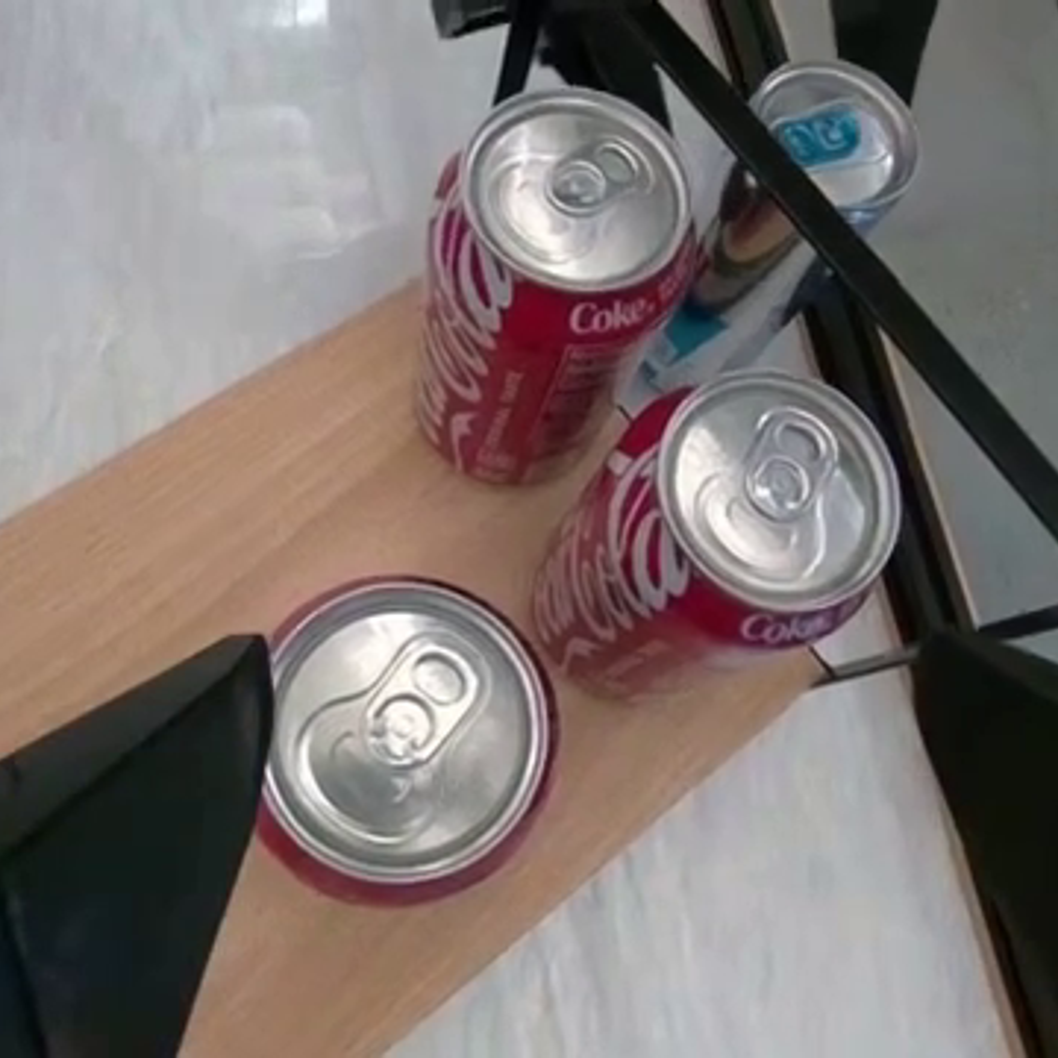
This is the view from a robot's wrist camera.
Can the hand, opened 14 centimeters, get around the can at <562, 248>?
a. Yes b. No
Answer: a
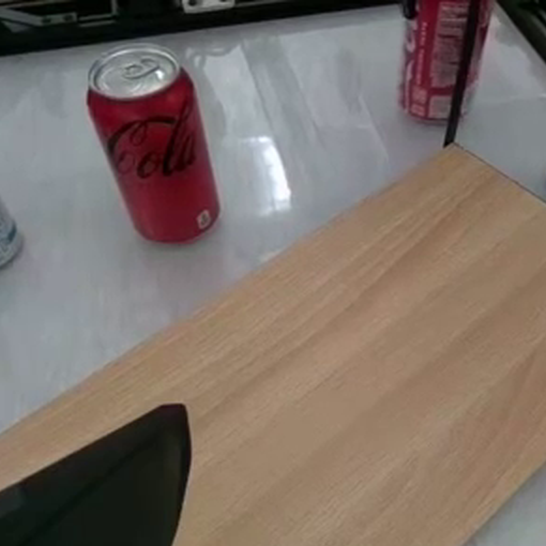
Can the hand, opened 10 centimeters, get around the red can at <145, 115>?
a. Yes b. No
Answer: a
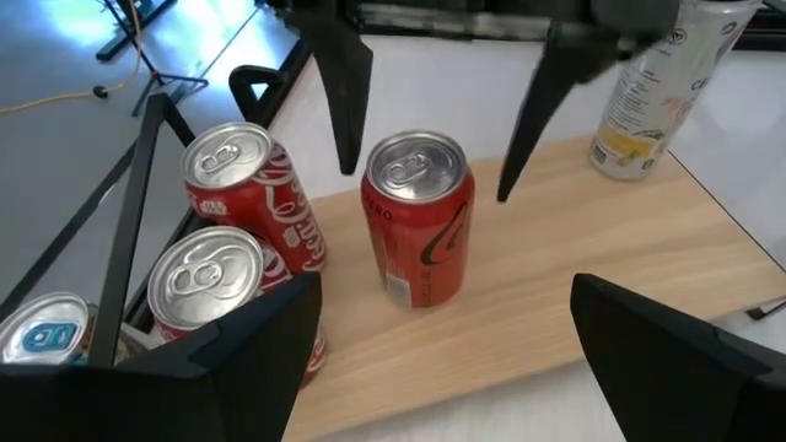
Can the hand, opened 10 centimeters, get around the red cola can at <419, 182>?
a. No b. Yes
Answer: b
